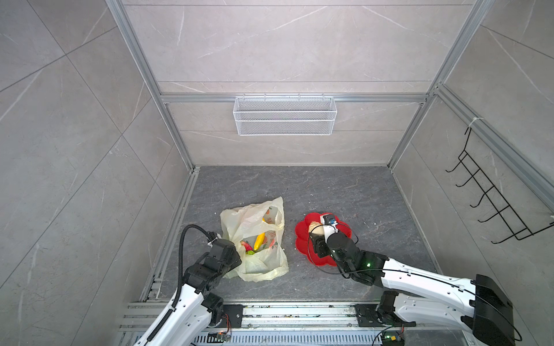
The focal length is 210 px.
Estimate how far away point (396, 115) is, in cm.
101.8
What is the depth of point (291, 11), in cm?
70.6
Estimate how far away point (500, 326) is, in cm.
39.7
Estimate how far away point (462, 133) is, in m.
0.747
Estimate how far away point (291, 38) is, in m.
0.764
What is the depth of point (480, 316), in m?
0.402
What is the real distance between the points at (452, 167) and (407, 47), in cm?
49.6
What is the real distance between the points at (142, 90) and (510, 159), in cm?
127.6
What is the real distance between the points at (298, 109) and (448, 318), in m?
0.847
